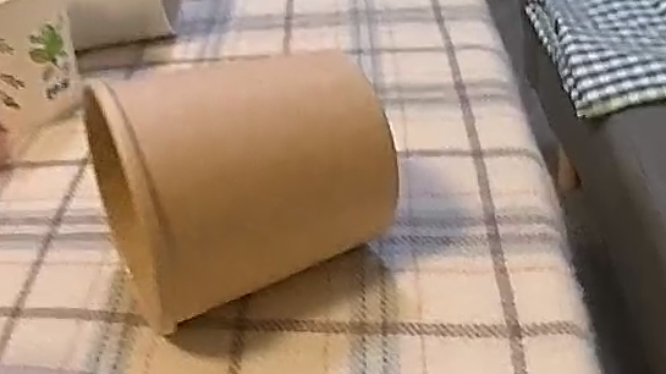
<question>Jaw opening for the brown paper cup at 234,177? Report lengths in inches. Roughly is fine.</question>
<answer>3 inches.</answer>
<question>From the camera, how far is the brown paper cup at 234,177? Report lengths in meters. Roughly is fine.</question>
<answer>0.22 meters.</answer>
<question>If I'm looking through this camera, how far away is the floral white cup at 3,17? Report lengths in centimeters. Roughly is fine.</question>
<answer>35 centimeters.</answer>
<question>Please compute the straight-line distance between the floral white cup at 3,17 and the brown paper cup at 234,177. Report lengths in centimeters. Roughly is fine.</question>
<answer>20 centimeters.</answer>
